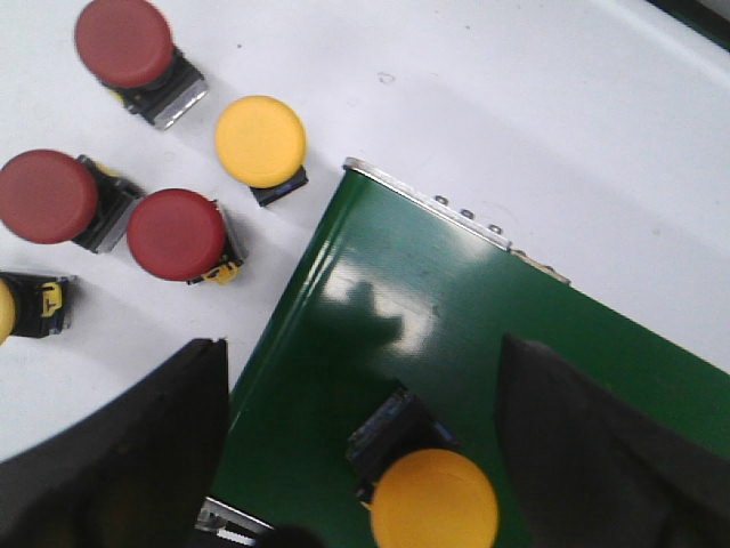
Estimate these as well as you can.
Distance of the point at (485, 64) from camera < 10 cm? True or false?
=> false
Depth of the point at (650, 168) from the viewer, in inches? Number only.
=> 13.1
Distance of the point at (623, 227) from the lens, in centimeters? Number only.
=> 32.9
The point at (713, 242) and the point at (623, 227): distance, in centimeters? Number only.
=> 5.7
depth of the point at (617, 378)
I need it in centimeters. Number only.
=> 25.3
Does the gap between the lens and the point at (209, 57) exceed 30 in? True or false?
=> false
